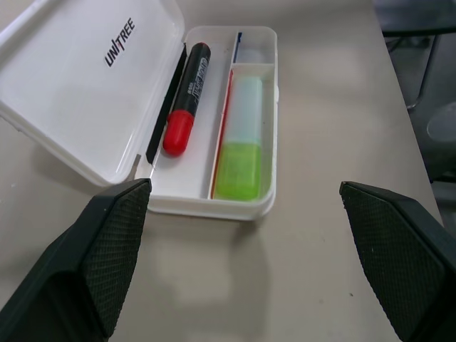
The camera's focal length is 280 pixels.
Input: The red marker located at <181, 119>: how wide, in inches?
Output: 0.7
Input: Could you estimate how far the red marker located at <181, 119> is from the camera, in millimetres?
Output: 194
